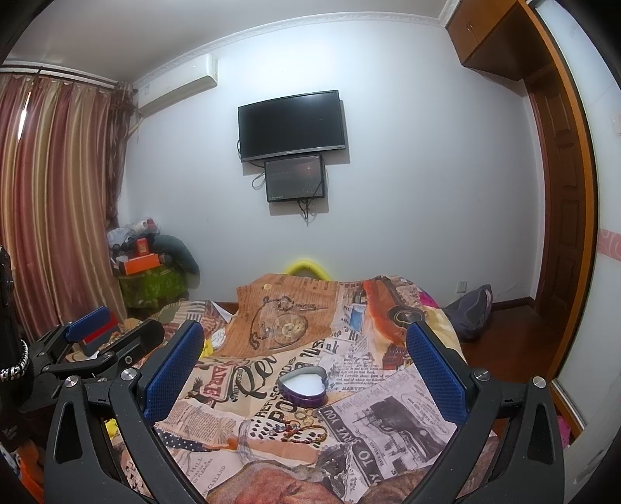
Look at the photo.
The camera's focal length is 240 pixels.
In this image, the depth of the tin at pixel (302, 389) is roughly 0.42 m.
The spot at (189, 247) appears at a camera distance of 1.86 m.
By my estimate, the spot at (479, 138) is 1.26 m from the camera.
By my estimate, the spot at (357, 148) is 1.47 m from the camera.
Along the camera's viewing axis, the spot at (287, 211) is 1.66 m out.
Ranking the spot at (425, 224) and the spot at (200, 231) by depth, the farther comes out as the spot at (200, 231).
The Euclidean distance from the tin at pixel (302, 389) to the spot at (287, 211) measures 1.37 m.
